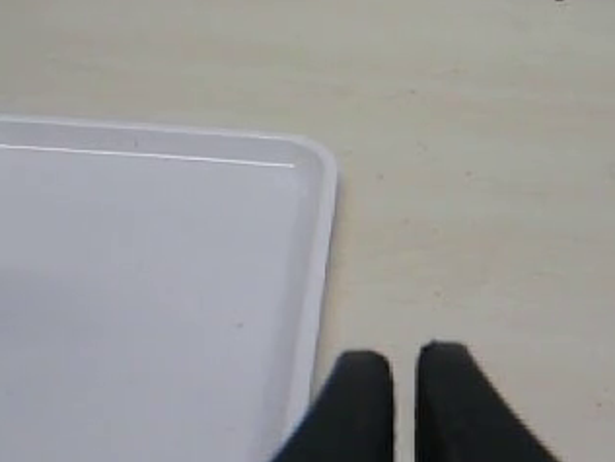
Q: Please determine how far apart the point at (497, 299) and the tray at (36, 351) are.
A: Roughly 0.196 meters.
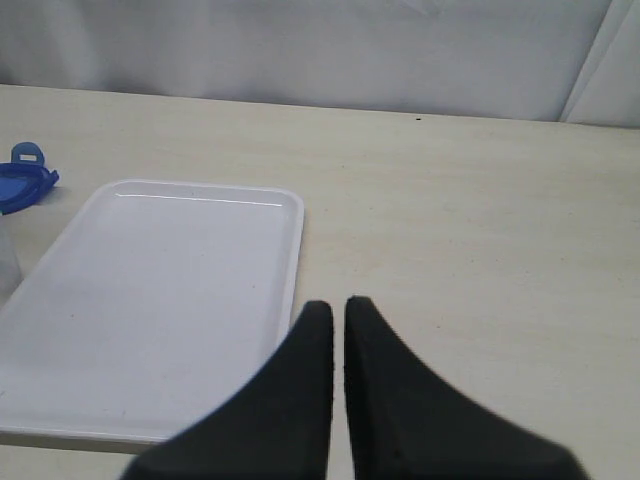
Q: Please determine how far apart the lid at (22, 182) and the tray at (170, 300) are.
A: Roughly 0.232 meters.
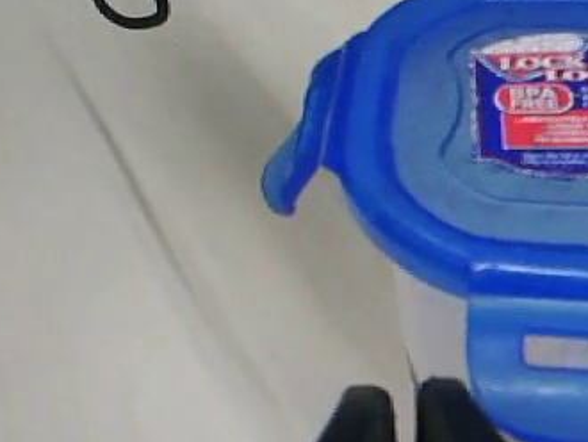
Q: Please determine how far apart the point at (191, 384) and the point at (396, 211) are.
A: Roughly 0.210 meters.
